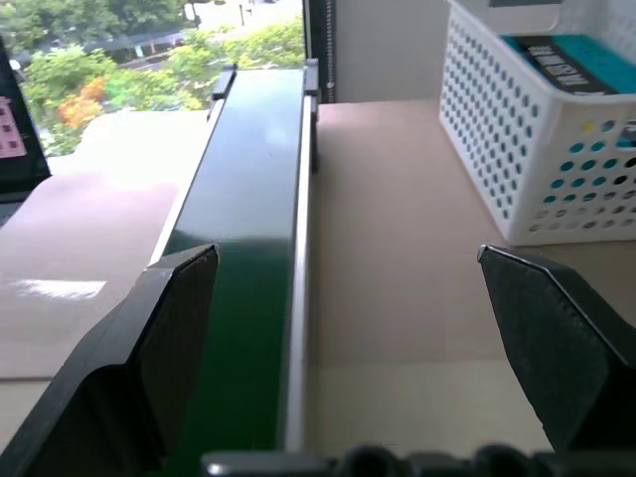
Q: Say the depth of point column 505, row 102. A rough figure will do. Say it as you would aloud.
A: twenty-six centimetres
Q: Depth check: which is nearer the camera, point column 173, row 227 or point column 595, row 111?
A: point column 595, row 111
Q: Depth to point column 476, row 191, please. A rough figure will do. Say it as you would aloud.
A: thirty-two centimetres
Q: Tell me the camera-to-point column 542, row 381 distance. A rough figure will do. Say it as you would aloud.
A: eight centimetres
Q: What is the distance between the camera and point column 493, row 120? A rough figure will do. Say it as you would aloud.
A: twenty-eight centimetres
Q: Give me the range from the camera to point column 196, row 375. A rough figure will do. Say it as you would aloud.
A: nine centimetres
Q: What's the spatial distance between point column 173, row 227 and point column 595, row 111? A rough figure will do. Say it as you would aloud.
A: twenty-four centimetres
